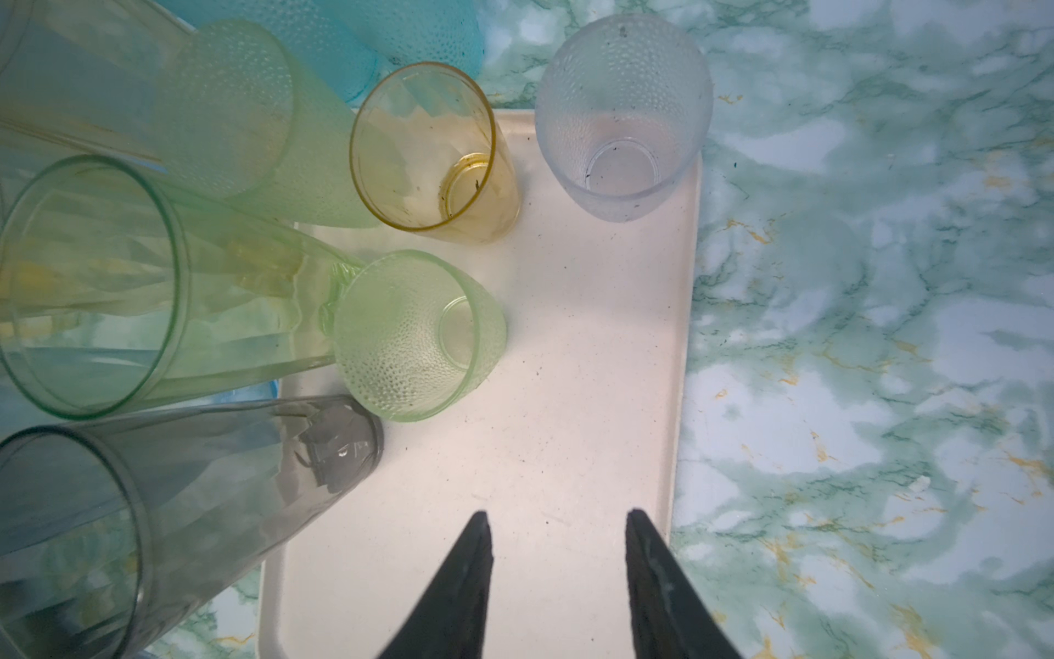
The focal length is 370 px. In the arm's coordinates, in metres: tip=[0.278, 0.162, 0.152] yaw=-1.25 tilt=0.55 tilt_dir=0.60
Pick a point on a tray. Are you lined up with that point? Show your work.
Tray: pixel (554, 449)
Going straight down, the gripper lands at: (586, 420)
Error right in the picture ≈ -0.021 m
Error up in the picture ≈ -0.017 m
Picture right, in the arm's axes = (cos(yaw), sin(yaw)) = (cos(-1.25), sin(-1.25)) = (0.315, -0.949)
Picture up, in the arm's axes = (-sin(yaw), cos(yaw)) = (0.949, 0.315)
Move = error right × picture right + error up × picture up = -0.021 × (0.315, -0.949) + (-0.017) × (0.949, 0.315) = (-0.023, 0.015) m
Target = tip + move = (0.278, 0.162) + (-0.023, 0.015) = (0.255, 0.177) m
Length of the move = √((-0.023)² + 0.015²) = 0.027 m
Lined up (within 0.02 m)? 0.027 ≥ 0.02, so no
